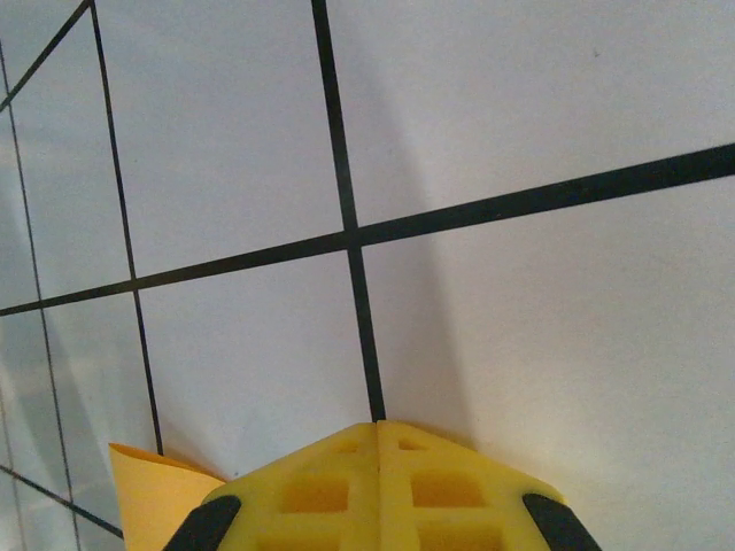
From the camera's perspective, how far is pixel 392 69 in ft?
0.28

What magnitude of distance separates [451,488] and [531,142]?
56 mm

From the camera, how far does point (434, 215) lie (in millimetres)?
83

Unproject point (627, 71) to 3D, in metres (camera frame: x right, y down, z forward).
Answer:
(0.036, -0.029, 0.062)

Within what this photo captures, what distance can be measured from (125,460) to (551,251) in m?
0.15

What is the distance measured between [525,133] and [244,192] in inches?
2.80

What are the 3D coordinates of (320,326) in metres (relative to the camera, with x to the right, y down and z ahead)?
(-0.010, 0.010, 0.103)

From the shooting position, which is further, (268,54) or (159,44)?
(159,44)

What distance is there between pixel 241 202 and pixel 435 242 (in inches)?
2.24

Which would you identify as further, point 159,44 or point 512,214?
point 159,44

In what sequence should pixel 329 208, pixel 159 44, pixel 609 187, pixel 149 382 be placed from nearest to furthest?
pixel 609 187, pixel 329 208, pixel 159 44, pixel 149 382

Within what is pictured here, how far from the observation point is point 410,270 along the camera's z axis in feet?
0.29

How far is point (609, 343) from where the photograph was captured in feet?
0.22

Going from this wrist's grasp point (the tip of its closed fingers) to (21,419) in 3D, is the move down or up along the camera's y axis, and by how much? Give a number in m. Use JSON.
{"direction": "down", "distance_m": 0.046}

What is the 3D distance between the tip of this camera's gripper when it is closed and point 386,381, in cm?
1.4

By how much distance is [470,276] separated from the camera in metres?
0.08

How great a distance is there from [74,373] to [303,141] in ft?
0.56

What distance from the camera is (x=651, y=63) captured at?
0.198 feet

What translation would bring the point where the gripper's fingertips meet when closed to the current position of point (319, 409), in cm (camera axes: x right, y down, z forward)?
(-1.3, -0.4, 1.3)

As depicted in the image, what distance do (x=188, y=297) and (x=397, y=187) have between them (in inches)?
3.16

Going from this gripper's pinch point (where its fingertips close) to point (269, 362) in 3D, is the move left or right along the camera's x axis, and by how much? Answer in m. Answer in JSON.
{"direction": "left", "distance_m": 0.027}

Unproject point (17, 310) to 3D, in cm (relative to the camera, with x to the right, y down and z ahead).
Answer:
(-18.9, 1.6, 24.3)

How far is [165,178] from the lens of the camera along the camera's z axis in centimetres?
13.7

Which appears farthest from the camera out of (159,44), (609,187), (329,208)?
(159,44)

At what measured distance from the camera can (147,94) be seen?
139mm

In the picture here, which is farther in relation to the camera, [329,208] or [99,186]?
[99,186]

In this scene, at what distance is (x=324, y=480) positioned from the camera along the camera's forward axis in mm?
71
